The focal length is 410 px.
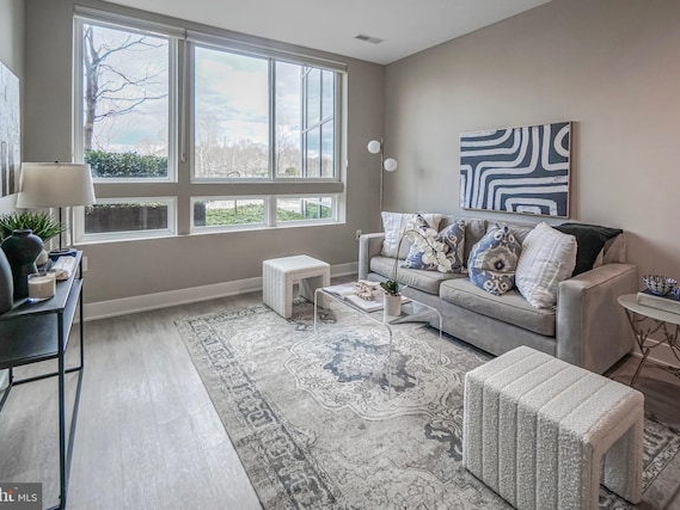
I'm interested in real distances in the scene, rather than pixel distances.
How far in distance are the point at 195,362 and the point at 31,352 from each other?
1341 millimetres

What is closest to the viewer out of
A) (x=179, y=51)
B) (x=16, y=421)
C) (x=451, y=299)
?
(x=16, y=421)

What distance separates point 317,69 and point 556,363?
4.29 metres

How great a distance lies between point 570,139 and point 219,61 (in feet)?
11.1

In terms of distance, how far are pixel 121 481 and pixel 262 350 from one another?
136cm

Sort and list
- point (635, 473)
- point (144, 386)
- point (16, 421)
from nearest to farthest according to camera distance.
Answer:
point (635, 473) → point (16, 421) → point (144, 386)

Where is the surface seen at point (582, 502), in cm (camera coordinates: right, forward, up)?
(81, 136, -83)

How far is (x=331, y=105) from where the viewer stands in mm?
5067

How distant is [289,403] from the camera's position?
233 centimetres

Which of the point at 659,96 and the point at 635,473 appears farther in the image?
the point at 659,96

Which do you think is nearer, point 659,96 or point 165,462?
point 165,462

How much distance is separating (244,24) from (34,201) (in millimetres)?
2562

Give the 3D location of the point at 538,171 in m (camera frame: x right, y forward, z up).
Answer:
(1.70, 3.49, 0.72)

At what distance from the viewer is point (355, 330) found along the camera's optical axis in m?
3.39

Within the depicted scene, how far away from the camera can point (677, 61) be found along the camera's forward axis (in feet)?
8.74

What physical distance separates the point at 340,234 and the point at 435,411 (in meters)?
3.16

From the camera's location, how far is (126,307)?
12.4 feet

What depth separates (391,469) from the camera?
1796 mm

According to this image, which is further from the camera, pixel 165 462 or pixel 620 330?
pixel 620 330

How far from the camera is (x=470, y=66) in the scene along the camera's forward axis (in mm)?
4076

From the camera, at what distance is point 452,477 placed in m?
1.75

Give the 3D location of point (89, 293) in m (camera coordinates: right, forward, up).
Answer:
(-2.22, 3.61, -0.34)

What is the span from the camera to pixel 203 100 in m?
4.13
